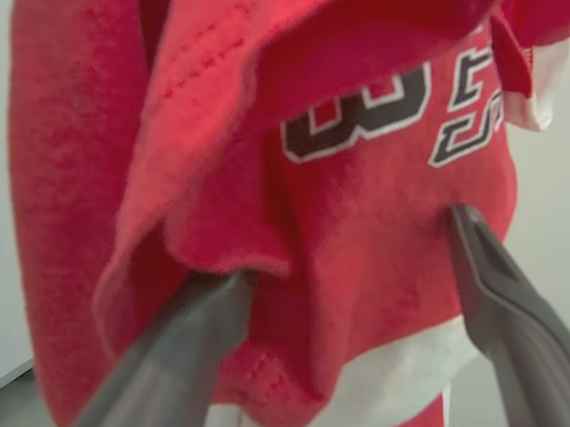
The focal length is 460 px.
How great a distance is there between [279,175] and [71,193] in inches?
1.64

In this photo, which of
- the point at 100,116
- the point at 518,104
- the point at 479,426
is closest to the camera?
the point at 100,116

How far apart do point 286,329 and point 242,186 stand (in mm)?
39

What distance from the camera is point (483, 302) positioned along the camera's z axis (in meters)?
0.080

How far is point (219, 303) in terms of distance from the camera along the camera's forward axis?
0.086 metres

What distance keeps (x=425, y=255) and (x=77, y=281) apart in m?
0.082

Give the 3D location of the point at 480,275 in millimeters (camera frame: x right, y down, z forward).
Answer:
(37, 12, 84)

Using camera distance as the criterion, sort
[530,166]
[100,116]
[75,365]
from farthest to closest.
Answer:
[530,166] → [75,365] → [100,116]

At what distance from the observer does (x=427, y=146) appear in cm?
10.3

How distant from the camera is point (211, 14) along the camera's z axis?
0.231 ft

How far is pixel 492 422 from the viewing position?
2.128 ft

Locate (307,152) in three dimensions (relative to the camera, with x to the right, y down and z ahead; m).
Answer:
(0.005, -0.013, 0.095)

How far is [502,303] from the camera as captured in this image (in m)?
0.077

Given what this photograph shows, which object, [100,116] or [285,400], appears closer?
[100,116]

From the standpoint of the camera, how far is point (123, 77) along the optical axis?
9.1 centimetres

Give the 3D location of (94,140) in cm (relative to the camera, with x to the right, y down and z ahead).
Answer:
(-3.7, -1.5, 9.4)

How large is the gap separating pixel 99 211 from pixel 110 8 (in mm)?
40

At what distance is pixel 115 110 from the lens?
0.304 ft

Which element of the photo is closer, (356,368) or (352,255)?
(352,255)

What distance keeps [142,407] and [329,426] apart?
0.265ft

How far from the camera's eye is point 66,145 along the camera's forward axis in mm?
93

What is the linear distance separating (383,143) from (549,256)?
547mm

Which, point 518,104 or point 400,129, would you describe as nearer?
point 400,129
